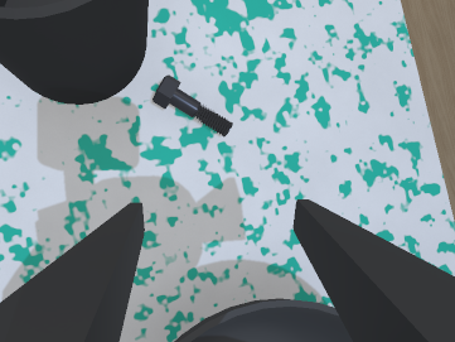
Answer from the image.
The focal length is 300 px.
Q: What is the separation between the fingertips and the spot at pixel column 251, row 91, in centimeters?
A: 9.9 cm
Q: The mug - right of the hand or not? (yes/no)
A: no
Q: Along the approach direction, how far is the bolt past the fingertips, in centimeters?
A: 6.5 cm
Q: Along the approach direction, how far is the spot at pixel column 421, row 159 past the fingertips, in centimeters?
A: 9.0 cm
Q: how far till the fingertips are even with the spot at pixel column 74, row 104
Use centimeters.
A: 6.6 cm
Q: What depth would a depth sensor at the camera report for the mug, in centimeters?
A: 9.3 cm
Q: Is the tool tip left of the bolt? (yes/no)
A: no
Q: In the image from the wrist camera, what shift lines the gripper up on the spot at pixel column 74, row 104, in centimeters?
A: left 7.5 cm / up 3.4 cm
